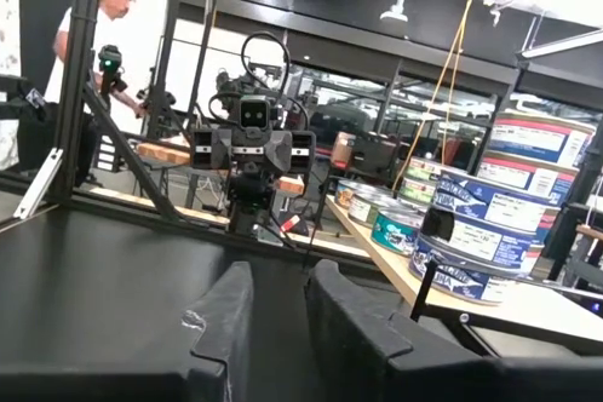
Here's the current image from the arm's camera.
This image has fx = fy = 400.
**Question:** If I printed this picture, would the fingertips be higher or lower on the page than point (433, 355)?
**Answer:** In the picture, the fingertips appear higher than point (433, 355).

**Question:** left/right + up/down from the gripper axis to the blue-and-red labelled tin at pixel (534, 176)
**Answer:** The sideways and vertical offset from the gripper's axis to the blue-and-red labelled tin at pixel (534, 176) is 26.2 cm right and 4.1 cm down.

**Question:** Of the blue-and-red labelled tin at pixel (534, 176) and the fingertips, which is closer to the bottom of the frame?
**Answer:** The fingertips are nearer the bottom of the frame than the blue-and-red labelled tin at pixel (534, 176).

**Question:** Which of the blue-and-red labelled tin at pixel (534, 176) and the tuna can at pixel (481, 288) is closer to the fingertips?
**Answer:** For the tuna can at pixel (481, 288) versus the blue-and-red labelled tin at pixel (534, 176), the item nearer the tool tip is the tuna can.

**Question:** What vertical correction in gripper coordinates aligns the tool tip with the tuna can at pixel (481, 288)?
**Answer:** The up/down offset of the tuna can at pixel (481, 288) from the tool axis, in the tool frame, is 11.1 cm down.

